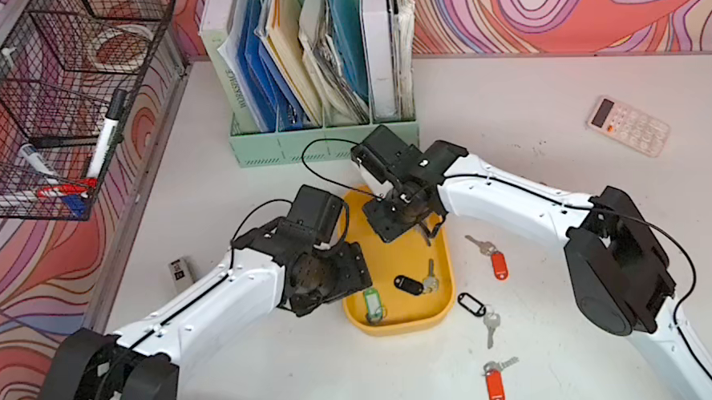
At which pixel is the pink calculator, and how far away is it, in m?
(629, 127), 1.098 m
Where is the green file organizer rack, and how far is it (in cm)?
(310, 51), 93.7 cm
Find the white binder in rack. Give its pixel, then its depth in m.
(377, 33), 0.954 m
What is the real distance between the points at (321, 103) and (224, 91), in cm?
16.4
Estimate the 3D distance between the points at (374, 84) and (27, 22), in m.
0.51
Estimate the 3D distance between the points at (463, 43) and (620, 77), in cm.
33.7
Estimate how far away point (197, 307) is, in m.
0.52
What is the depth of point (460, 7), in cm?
117.8
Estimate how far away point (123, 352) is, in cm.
45.9
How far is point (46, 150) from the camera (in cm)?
76.1
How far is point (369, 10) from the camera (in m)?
0.92
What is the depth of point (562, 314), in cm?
89.3
